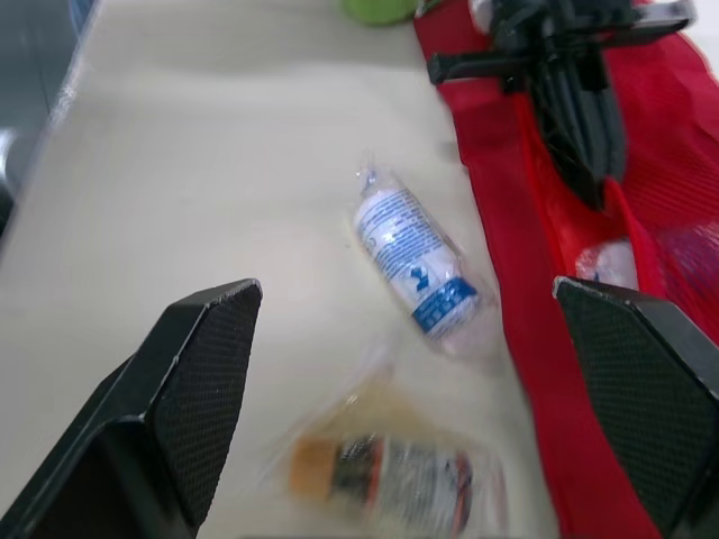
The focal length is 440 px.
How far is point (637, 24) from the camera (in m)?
0.177
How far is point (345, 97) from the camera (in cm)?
24.1
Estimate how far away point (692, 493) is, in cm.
6.0
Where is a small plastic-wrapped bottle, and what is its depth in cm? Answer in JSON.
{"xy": [451, 303], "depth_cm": 17.3}
